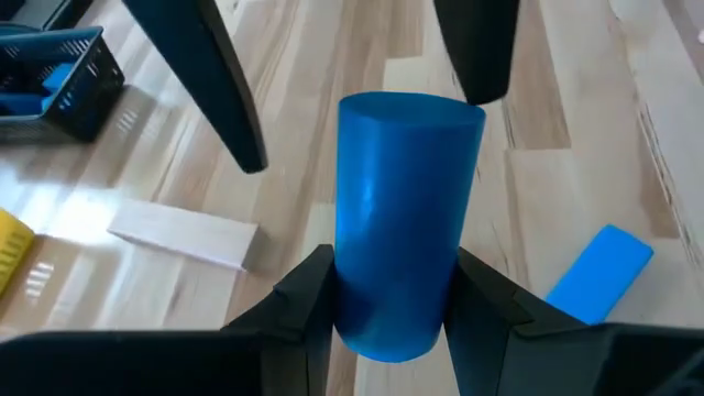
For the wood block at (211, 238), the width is 3 cm.
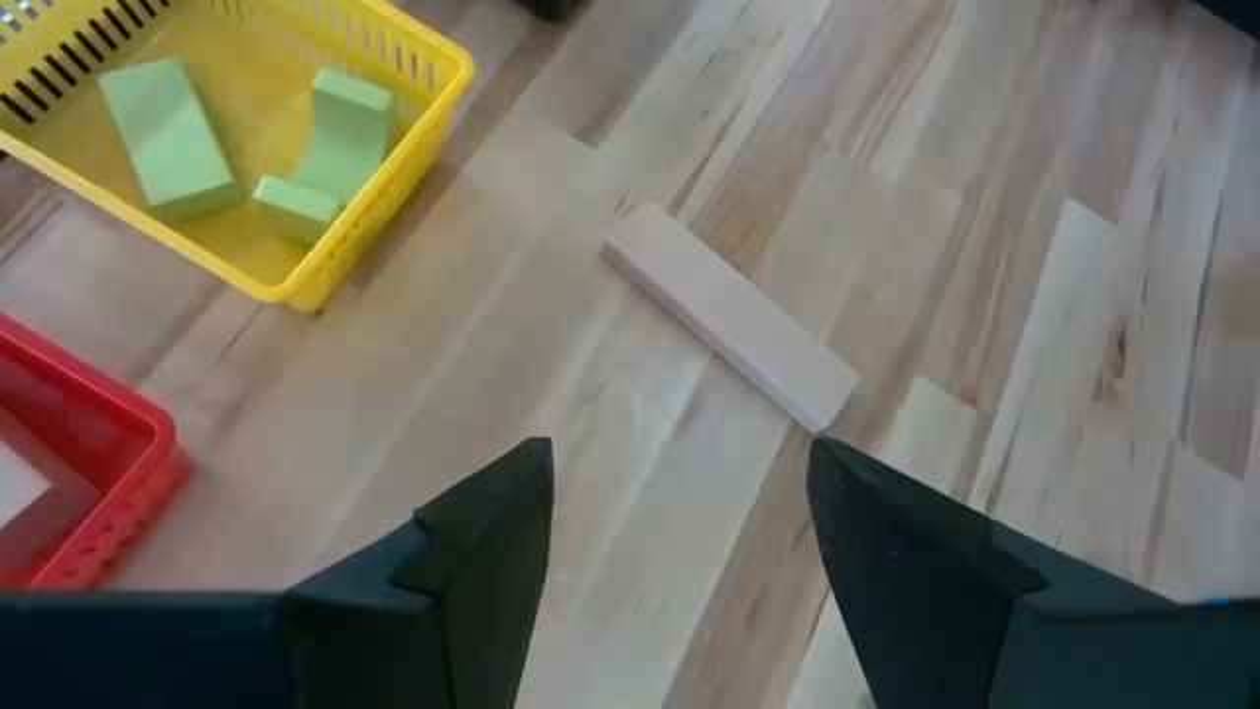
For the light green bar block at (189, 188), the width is 3 cm.
